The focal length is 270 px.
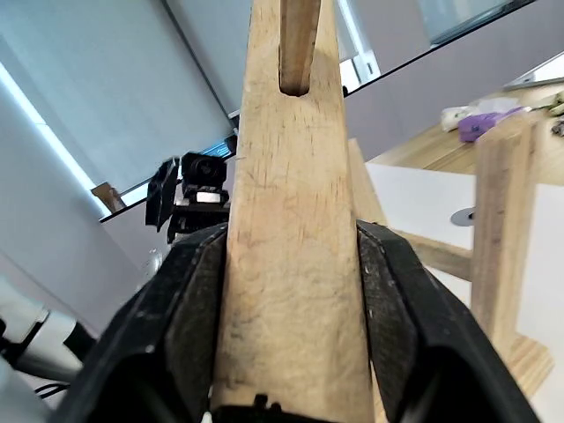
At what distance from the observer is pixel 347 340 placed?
72 millimetres

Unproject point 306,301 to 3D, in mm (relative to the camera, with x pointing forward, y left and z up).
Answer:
(75, -6, -22)

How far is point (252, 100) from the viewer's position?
0.102 meters

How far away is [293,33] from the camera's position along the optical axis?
84 mm

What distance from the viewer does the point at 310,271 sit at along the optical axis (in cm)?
7.9

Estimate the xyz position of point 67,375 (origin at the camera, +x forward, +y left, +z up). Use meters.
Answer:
(0.352, 0.290, -0.204)

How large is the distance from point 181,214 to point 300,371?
19.4 centimetres

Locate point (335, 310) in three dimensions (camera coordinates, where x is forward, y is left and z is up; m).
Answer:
(0.074, -0.014, -0.025)

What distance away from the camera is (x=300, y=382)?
2.69 inches

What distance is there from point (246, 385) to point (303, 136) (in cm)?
8.0

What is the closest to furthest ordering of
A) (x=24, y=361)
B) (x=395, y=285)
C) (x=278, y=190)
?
(x=395, y=285)
(x=278, y=190)
(x=24, y=361)

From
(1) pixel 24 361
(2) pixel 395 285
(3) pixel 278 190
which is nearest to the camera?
(2) pixel 395 285

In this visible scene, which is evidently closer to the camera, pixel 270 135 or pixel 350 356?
pixel 350 356

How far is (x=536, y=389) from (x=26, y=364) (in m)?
0.548

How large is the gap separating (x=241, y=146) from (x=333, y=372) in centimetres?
7.6

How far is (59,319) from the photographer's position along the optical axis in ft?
1.213

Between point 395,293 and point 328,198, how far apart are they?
0.125 feet

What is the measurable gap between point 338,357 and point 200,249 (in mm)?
46

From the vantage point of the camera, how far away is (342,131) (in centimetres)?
9.9

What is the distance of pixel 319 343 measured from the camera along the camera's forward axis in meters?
0.071

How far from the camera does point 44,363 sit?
0.341 meters

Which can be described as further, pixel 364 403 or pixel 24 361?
pixel 24 361

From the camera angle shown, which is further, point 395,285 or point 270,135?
point 270,135
